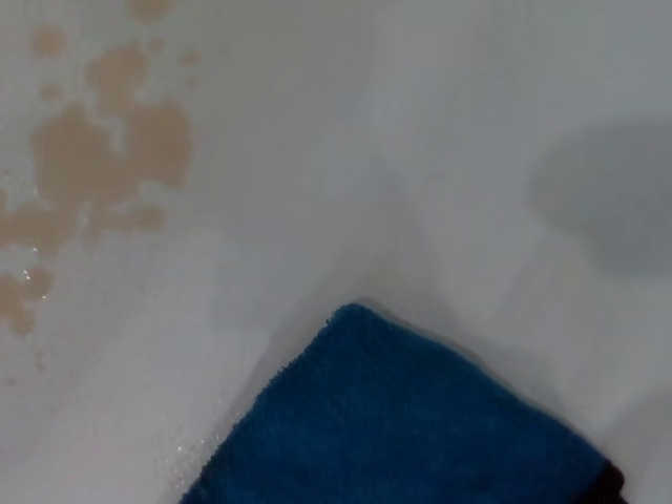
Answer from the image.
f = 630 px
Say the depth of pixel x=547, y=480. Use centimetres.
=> Depth: 21.1 cm.
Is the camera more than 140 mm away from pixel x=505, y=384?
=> Yes
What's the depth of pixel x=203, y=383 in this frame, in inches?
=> Pixel x=203, y=383 sits about 8.4 in away.
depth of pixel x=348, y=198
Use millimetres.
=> Approximately 221 mm.
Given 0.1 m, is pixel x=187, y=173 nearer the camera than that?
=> No
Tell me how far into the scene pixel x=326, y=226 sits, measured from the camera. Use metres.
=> Around 0.220 m.
